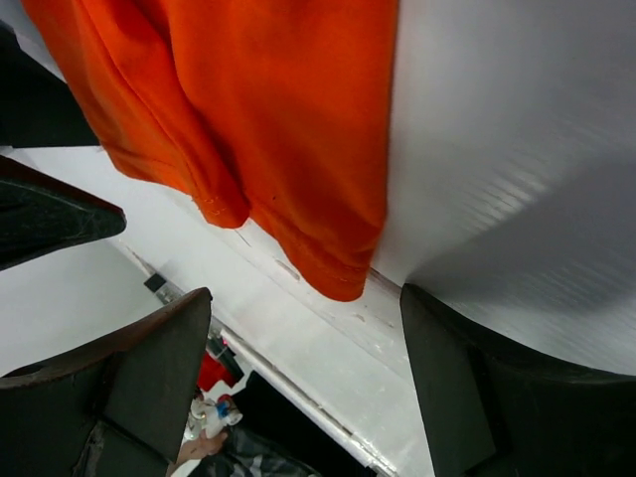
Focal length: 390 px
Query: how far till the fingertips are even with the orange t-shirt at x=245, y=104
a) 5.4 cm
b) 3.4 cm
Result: b)
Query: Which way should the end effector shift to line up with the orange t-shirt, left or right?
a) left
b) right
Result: a)
